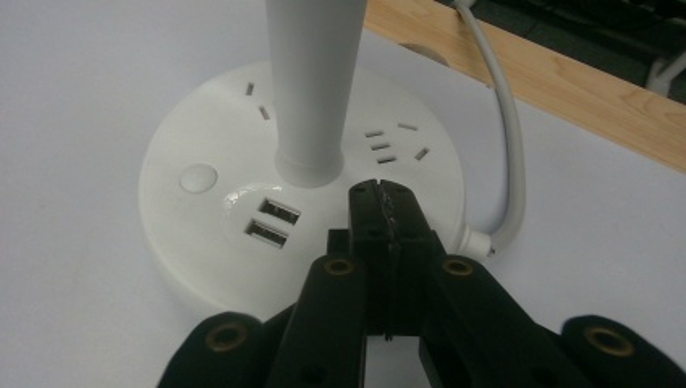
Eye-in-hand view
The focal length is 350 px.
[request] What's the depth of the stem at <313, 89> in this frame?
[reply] about 89 millimetres
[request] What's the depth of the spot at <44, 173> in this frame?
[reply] about 146 millimetres
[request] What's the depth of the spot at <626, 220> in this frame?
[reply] about 169 millimetres
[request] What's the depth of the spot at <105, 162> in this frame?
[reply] about 152 millimetres
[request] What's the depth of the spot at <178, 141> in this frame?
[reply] about 127 millimetres
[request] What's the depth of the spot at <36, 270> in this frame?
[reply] about 126 millimetres
